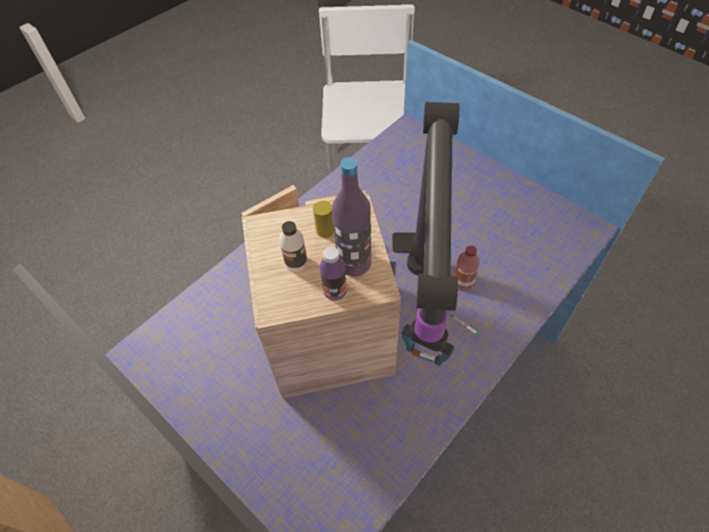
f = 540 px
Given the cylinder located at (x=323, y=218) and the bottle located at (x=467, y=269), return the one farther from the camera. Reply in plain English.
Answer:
The farther one is the bottle.
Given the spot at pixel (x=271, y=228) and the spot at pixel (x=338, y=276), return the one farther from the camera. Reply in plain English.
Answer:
The farther one is the spot at pixel (x=271, y=228).
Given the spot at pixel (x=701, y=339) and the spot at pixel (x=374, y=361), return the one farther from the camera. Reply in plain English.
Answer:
The farther one is the spot at pixel (x=701, y=339).
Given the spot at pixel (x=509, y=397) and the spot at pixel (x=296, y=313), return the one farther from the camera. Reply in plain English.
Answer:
The farther one is the spot at pixel (x=509, y=397).
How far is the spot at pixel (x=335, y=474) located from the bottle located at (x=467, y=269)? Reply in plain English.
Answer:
Roughly 0.64 meters.
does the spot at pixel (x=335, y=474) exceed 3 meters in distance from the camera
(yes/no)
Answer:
no
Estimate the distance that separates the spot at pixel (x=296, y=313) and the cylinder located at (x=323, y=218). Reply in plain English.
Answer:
About 0.22 meters, straight-line.
